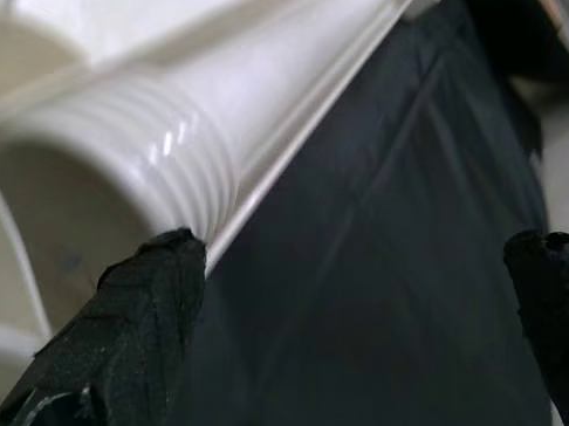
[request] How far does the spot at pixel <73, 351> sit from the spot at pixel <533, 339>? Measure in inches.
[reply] 3.1 inches
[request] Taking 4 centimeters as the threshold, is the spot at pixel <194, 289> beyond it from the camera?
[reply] Yes
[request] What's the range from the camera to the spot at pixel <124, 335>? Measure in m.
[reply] 0.069 meters
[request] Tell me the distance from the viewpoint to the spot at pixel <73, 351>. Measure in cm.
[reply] 6.6 centimeters
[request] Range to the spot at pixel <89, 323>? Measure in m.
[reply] 0.071 meters
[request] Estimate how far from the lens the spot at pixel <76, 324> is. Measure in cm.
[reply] 7.1 centimeters
